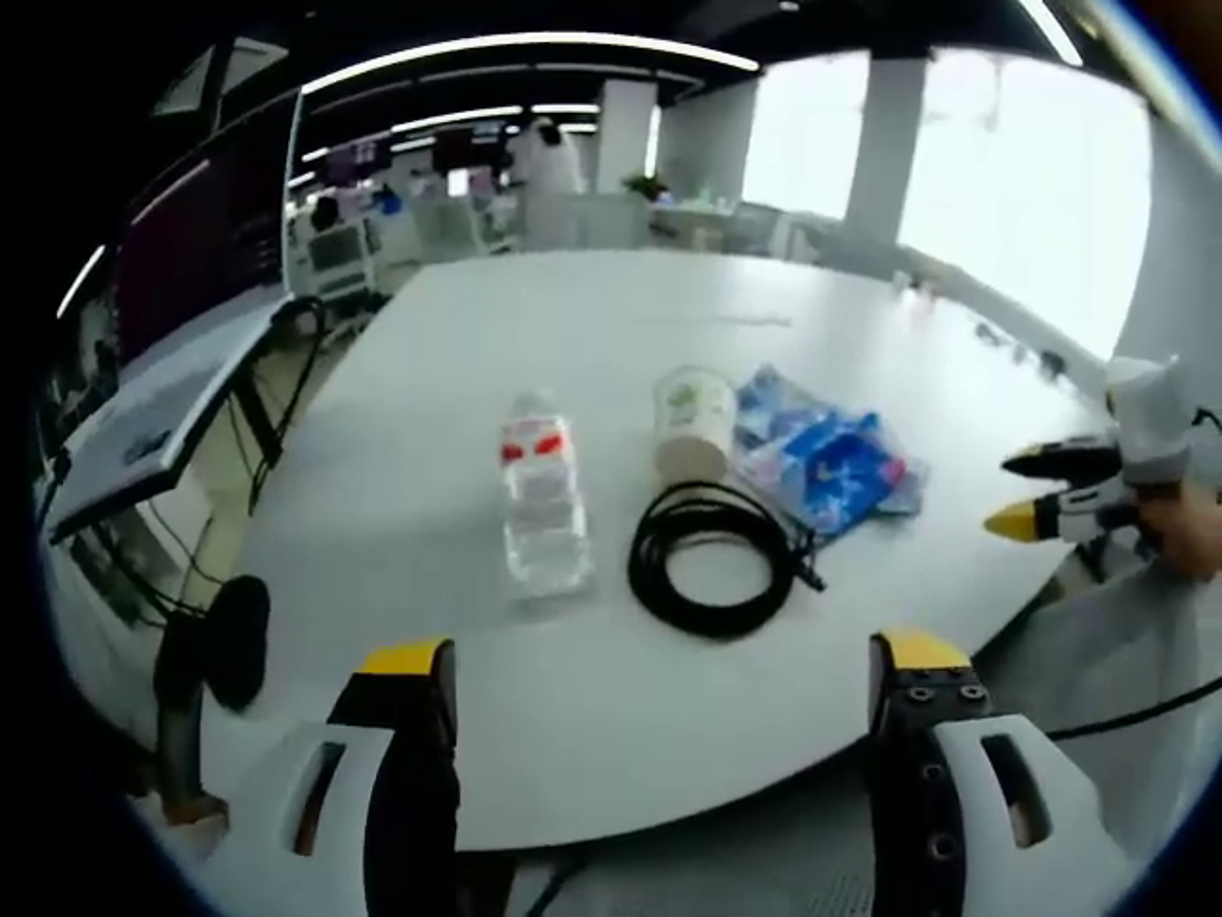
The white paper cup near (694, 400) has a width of 56 mm.
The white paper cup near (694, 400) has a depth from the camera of 301 mm.
